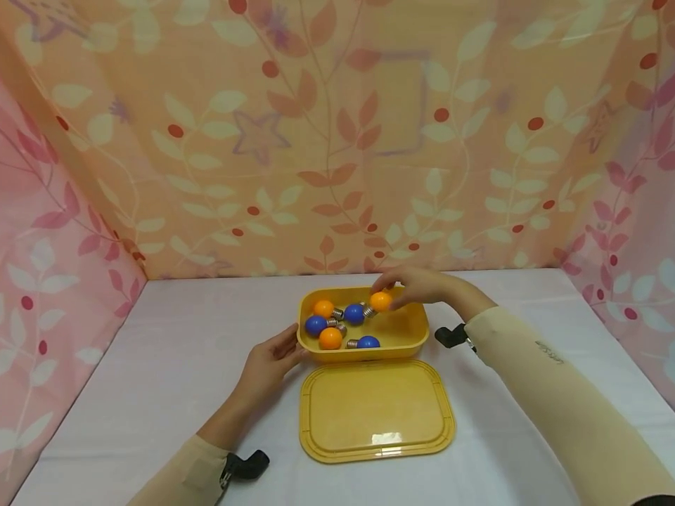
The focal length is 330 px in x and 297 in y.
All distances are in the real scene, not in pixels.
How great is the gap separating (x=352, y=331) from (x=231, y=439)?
0.956 feet

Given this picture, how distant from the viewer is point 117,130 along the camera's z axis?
55.5 centimetres

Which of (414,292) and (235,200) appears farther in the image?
(235,200)

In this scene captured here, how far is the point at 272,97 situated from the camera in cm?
52.0

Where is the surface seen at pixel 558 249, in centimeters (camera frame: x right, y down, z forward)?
(54.6, -0.9, 78.8)

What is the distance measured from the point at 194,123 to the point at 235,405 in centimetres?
49.0

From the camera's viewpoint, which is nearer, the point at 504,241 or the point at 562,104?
the point at 562,104

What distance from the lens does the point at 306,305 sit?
688 millimetres

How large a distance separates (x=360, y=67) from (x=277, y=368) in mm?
534

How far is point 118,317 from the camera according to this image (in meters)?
0.698

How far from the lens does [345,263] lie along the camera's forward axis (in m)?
0.798

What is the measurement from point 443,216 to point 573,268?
1.181 feet

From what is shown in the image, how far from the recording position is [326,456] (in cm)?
49.5

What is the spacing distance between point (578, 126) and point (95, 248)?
0.904 metres

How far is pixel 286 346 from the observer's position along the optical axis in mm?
588

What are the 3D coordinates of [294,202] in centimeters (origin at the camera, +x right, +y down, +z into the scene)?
(-8.5, -11.3, 66.2)

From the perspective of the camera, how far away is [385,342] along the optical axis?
2.152 feet

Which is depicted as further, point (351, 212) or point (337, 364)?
point (351, 212)

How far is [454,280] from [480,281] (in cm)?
30.6

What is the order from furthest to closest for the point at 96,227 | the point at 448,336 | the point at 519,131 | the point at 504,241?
the point at 504,241, the point at 96,227, the point at 519,131, the point at 448,336

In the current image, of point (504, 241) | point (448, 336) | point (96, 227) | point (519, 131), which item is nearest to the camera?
point (448, 336)

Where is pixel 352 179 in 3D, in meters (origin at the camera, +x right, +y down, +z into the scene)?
(0.029, -0.156, 0.628)

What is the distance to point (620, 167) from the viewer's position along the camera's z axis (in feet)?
1.976
